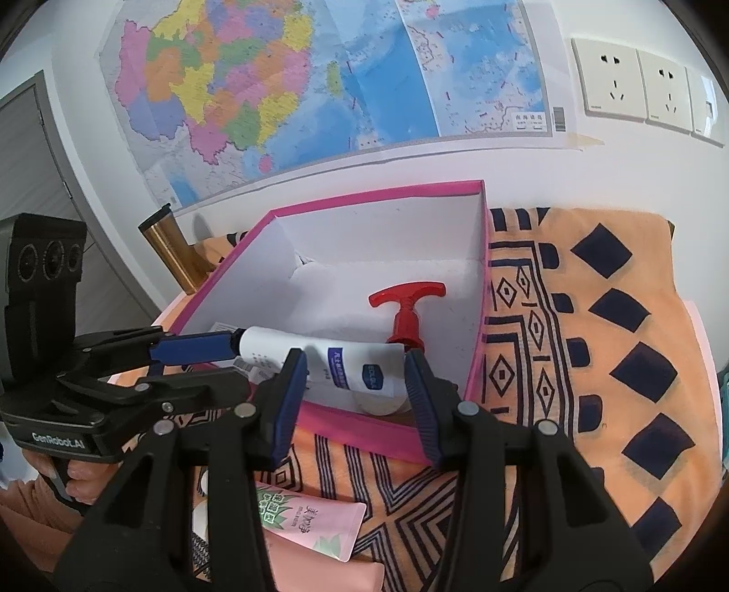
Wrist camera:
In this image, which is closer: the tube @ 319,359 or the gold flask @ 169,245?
tube
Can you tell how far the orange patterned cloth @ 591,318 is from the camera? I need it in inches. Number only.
8.0
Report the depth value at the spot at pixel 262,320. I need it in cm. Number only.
37.4
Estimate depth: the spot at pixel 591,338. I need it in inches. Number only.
7.4
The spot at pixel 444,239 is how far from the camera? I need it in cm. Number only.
30.9
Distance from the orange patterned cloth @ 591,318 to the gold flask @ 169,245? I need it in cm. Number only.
68.1
